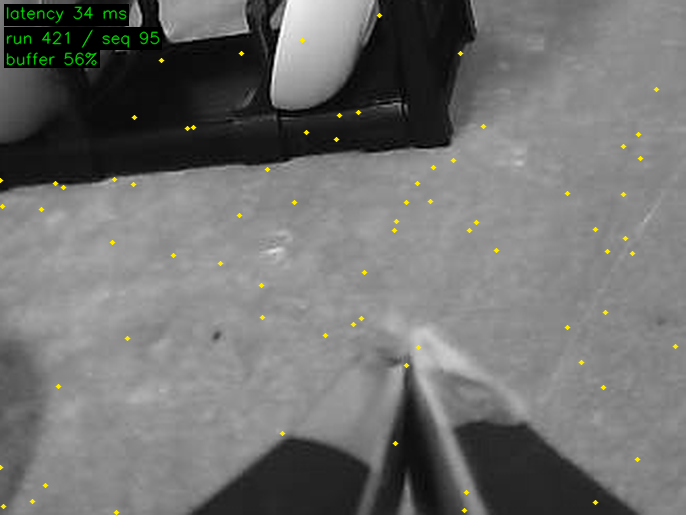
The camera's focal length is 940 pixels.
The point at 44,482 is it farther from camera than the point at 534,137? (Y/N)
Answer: N.
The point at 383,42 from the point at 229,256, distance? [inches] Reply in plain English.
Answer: The Euclidean distance from the point at 383,42 to the point at 229,256 measures 4.6 inches.
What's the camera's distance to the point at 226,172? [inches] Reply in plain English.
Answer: The z-distance from the camera to the point at 226,172 is 17.8 inches.
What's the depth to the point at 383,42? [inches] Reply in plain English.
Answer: Seen from the camera, the point at 383,42 lies at a depth of 16.4 inches.
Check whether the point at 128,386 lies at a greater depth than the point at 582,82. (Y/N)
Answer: N.
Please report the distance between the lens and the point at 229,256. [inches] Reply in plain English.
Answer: In camera coordinates, the point at 229,256 has a depth of 15.5 inches.
